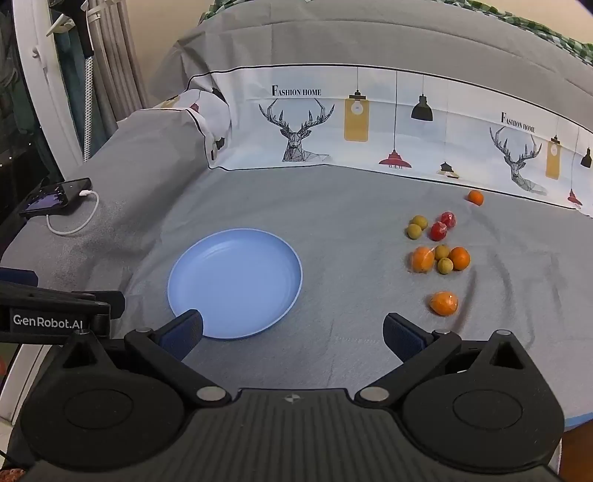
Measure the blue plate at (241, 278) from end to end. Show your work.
Real size ≈ 19.9 cm
Edge pixels: (167, 297), (302, 270)
Size in pixels = √((302 - 167)² + (297 - 270)²) = 138 px
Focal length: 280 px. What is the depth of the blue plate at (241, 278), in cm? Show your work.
Distance from the camera = focal length · real size / size in pixels = 280 · 19.9 / 138 = 40.4 cm
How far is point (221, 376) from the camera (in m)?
0.311
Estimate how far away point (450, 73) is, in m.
0.506
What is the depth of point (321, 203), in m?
0.532
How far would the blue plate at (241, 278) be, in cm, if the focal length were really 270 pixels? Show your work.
Distance from the camera = focal length · real size / size in pixels = 270 · 19.9 / 138 = 38.9 cm
